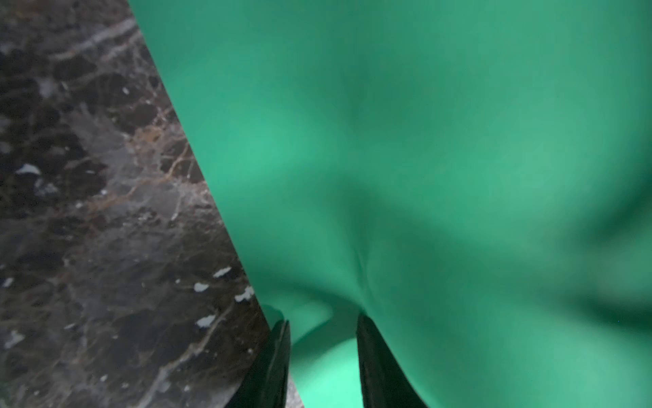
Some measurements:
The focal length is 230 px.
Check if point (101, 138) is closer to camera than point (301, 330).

yes

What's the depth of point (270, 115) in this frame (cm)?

8.4 cm

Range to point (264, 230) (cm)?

9.0 cm

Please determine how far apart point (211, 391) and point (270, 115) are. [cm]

10.5 cm

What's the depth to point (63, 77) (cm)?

7.3 cm

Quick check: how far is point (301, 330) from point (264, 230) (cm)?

4.4 cm

